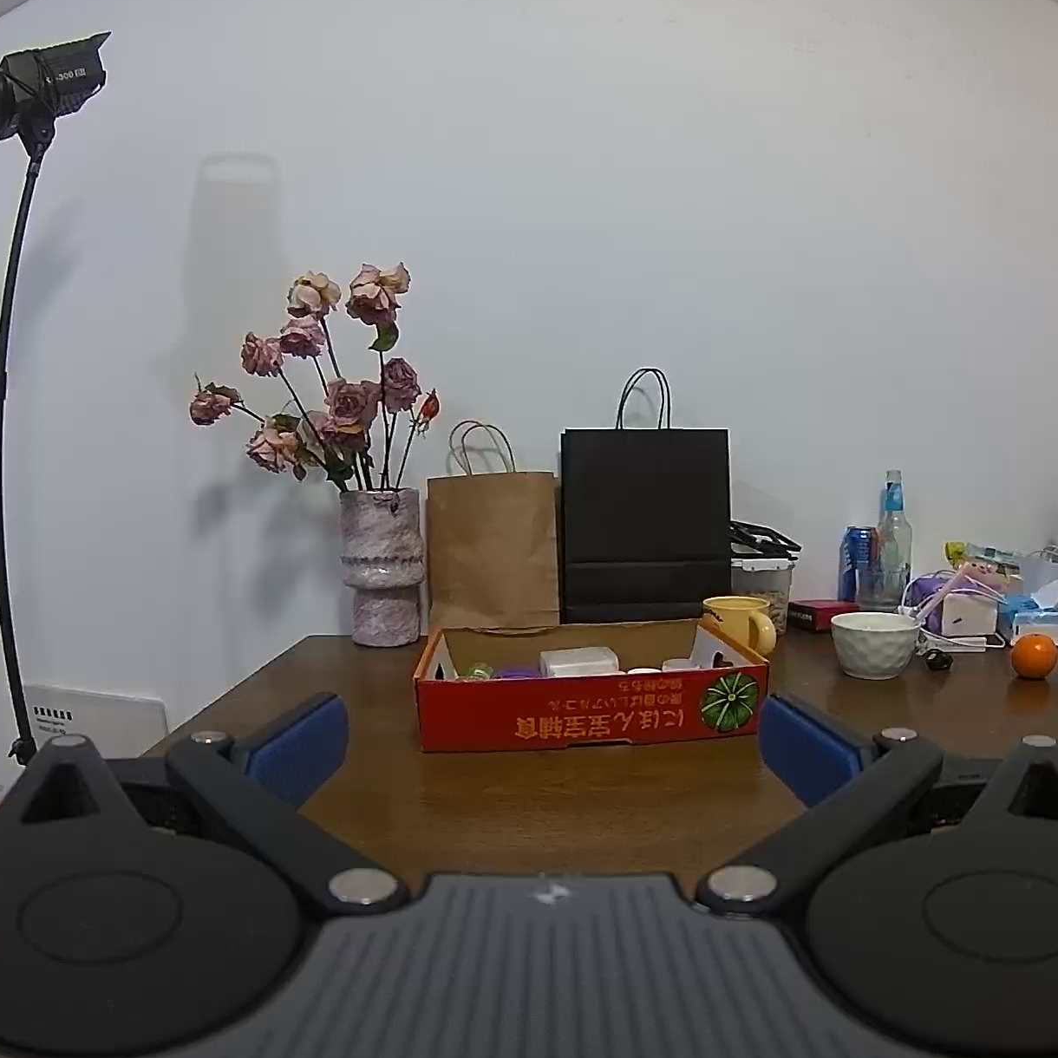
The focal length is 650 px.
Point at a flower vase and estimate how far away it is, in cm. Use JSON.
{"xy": [382, 544], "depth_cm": 93.8}
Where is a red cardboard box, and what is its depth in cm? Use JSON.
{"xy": [532, 712], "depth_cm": 55.8}
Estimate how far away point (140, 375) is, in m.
1.025
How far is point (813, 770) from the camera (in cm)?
10.9
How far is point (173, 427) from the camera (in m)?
1.035
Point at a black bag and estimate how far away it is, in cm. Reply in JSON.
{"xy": [647, 497], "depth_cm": 95.6}
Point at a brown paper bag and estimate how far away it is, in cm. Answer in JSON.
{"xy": [493, 525], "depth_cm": 100.3}
